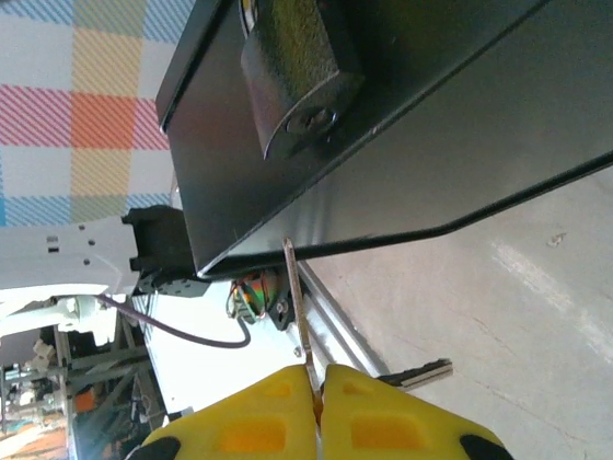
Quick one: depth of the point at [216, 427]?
The camera is 6.8 centimeters from the point at [216, 427].

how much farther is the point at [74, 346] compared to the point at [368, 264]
The point at [74, 346] sits 315.9 centimeters further back.

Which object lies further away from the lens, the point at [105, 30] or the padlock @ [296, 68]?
The more distant is the point at [105, 30].

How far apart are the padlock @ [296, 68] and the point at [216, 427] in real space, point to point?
About 6.8 centimeters, straight-line.

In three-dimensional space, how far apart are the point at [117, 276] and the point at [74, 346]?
Approximately 368.5 centimeters.

